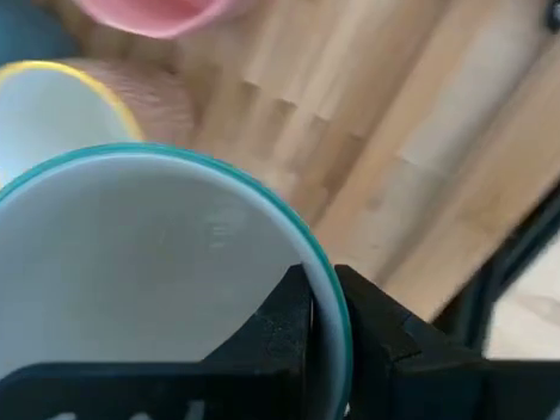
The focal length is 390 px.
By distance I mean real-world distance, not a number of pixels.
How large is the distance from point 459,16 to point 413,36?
0.03 m

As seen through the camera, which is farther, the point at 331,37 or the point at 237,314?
the point at 331,37

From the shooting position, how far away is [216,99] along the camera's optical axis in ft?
0.89

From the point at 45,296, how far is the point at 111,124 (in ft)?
0.31

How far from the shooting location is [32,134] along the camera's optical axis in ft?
0.61

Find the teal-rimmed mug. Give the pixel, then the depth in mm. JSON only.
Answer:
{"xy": [135, 294], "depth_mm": 128}

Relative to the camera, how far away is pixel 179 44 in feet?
0.85

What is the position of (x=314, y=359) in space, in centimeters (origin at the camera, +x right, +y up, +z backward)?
(0.8, -3.4, -8.6)

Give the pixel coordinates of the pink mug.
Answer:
[153, 11]

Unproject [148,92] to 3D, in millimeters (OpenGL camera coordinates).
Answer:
(-70, 62, -208)

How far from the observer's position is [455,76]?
0.24 m

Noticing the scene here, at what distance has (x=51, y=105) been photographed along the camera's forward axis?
0.577 feet

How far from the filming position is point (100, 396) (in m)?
0.04

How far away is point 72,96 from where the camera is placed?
173mm

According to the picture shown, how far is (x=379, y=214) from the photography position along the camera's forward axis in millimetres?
291

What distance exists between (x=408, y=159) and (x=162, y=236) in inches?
7.83

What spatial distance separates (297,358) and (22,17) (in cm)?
26.7

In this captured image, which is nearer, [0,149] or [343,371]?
[343,371]
